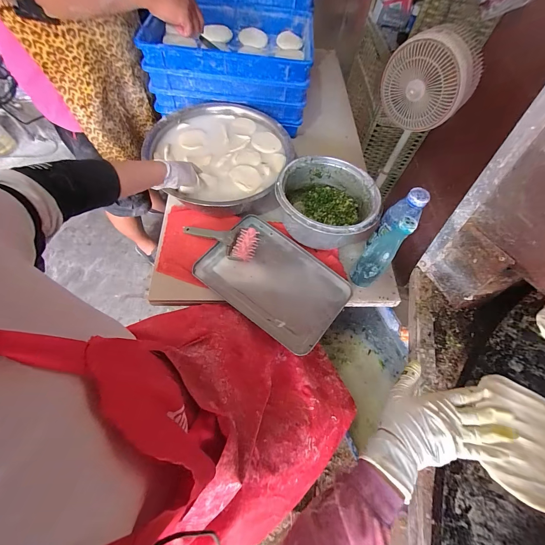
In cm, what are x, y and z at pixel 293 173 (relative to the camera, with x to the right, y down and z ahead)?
(5.4, -25.5, 69.1)

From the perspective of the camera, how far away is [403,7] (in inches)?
45.14

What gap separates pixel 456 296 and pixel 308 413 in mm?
371

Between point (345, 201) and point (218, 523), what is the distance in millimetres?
701

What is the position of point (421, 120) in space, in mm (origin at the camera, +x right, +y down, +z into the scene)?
(482, -489, 860)

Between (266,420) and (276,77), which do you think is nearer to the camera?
(266,420)

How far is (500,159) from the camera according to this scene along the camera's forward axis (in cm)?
34.3

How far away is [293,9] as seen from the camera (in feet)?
2.78

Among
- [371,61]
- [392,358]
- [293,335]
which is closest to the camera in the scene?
[293,335]

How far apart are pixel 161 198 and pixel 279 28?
105.4cm

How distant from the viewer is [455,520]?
0.35 metres

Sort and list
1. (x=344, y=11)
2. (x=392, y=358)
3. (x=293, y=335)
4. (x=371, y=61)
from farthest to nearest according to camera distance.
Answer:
1. (x=344, y=11)
2. (x=371, y=61)
3. (x=392, y=358)
4. (x=293, y=335)

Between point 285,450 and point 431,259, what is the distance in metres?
0.46

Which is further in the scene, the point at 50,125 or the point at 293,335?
the point at 50,125

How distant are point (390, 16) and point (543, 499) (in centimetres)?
168.4

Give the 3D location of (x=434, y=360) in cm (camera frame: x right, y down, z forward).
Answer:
(30.6, 16.6, 50.4)

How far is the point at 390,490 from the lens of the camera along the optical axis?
282mm

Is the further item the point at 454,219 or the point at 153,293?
the point at 153,293

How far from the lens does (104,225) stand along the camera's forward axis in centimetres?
160.6

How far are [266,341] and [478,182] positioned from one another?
0.47 meters

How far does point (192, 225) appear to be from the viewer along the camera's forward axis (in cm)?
70.9

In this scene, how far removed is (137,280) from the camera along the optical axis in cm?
146.6

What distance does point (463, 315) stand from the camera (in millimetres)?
536
